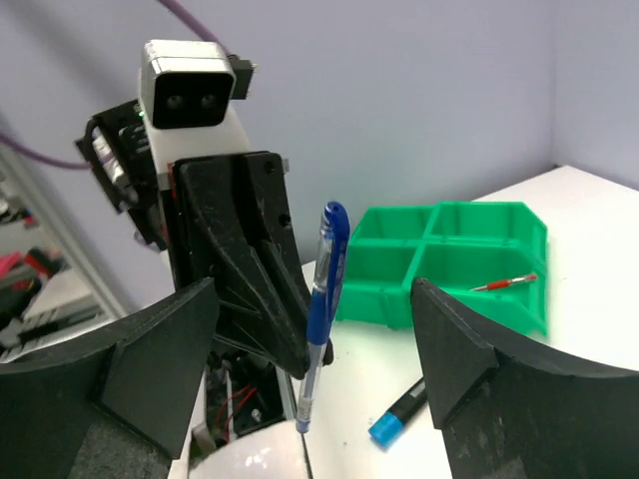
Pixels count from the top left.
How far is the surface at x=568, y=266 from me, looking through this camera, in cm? 59.6 centimetres
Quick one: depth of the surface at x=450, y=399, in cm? 9.9 centimetres
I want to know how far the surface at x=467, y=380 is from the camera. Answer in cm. 8.7 centimetres
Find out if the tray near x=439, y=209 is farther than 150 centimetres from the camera no
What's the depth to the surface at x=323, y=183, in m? 0.791 metres
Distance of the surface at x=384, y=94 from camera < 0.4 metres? no
